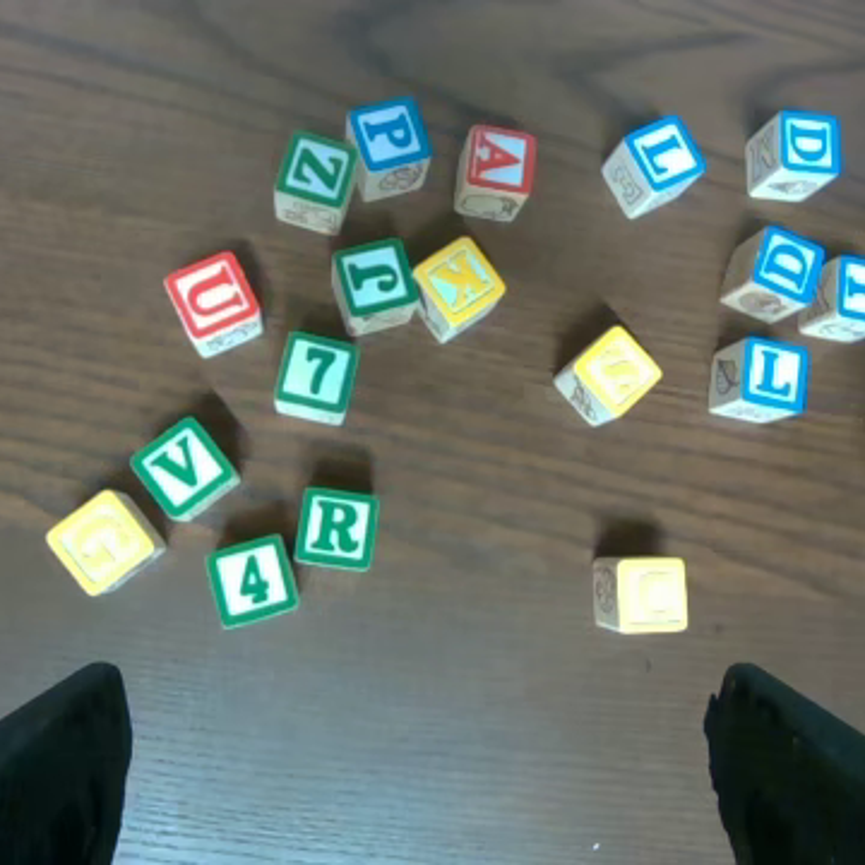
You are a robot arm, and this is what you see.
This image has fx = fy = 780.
<question>Which side of the image has the yellow block at pixel (613, 368) in it, left or right?
Options: left | right</question>
<answer>right</answer>
<question>Suppose a haze effect is added that grows stronger toward the top of the picture; which of the yellow block at pixel (613, 368) or the yellow cube at pixel (640, 585) looks hazier?
Options: the yellow cube | the yellow block</question>
<answer>the yellow block</answer>
<question>If the right side of the image is trimmed away right up to the gripper, is the yellow block at pixel (613, 368) removed?
Options: yes | no</question>
<answer>yes</answer>
